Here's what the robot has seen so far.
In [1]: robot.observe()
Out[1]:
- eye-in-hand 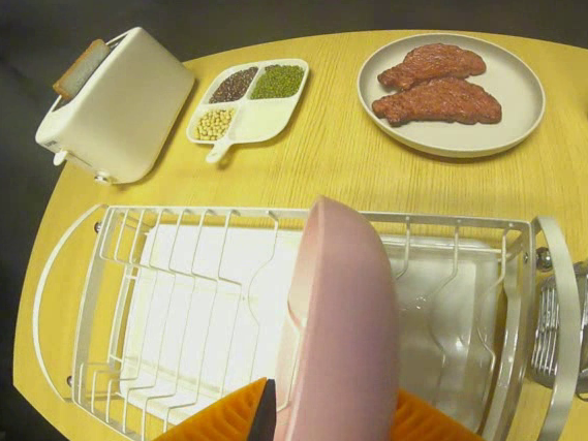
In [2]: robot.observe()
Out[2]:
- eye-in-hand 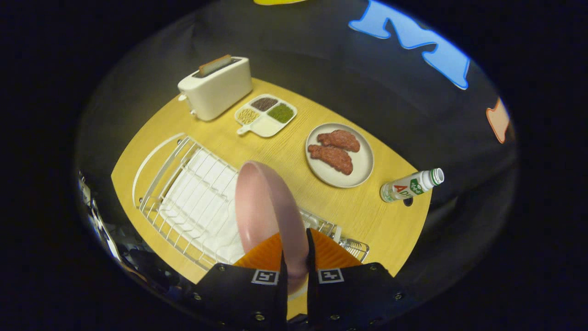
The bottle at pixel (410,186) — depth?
~26.0 cm
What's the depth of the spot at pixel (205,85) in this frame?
~26.6 cm
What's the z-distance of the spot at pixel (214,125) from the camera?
~38.7 cm
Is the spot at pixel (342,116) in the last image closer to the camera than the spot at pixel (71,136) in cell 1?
Nope
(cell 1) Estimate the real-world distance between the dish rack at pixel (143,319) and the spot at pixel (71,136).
~26.8 cm
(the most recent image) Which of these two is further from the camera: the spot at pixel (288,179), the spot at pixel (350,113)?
The spot at pixel (350,113)
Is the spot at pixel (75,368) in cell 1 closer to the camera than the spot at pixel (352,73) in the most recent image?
Yep
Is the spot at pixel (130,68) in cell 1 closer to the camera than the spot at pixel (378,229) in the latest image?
Nope
